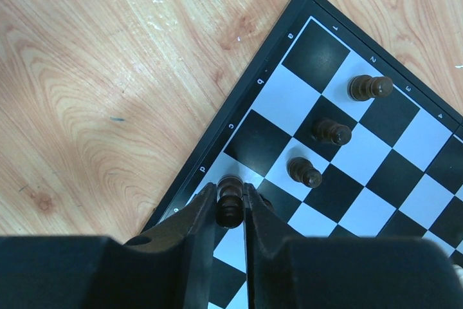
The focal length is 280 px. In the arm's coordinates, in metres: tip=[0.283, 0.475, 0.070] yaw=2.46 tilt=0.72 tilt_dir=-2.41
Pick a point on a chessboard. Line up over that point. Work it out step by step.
Chessboard: at (415, 177)
Where the gripper would land: (230, 189)
Offset right in the picture ≈ 0.131 m
Offset up in the picture ≈ -0.004 m
Picture right, in the arm's axes = (cos(yaw), sin(yaw)) = (cos(2.46), sin(2.46)) = (-0.777, 0.630)
Picture up, in the arm's axes = (-sin(yaw), cos(yaw)) = (-0.630, -0.777)
Move = offset right × picture right + offset up × picture up = 0.131 × (-0.777, 0.630) + (-0.004) × (-0.630, -0.777) = (-0.099, 0.086) m
Goal = tip + move = (0.283, 0.475) + (-0.099, 0.086) = (0.184, 0.561) m
Length of the move = √((-0.099)² + 0.086²) = 0.131 m
Lined up before the move (within 0.02 m)? 0.131 ≥ 0.02, so no
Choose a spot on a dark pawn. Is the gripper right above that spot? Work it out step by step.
Dark pawn: at (367, 87)
Where the gripper would land: (230, 189)
Offset right in the picture ≈ 0.078 m
Offset up in the picture ≈ 0.054 m
Picture right, in the arm's axes = (cos(yaw), sin(yaw)) = (cos(2.46), sin(2.46)) = (-0.777, 0.630)
Picture up, in the arm's axes = (-sin(yaw), cos(yaw)) = (-0.630, -0.777)
Move = offset right × picture right + offset up × picture up = 0.078 × (-0.777, 0.630) + 0.054 × (-0.630, -0.777) = (-0.095, 0.007) m
Goal = tip + move = (0.283, 0.475) + (-0.095, 0.007) = (0.188, 0.482) m
Length of the move = √((-0.095)² + 0.007²) = 0.095 m
Lined up (within 0.02 m)? 0.095 ≥ 0.02, so no
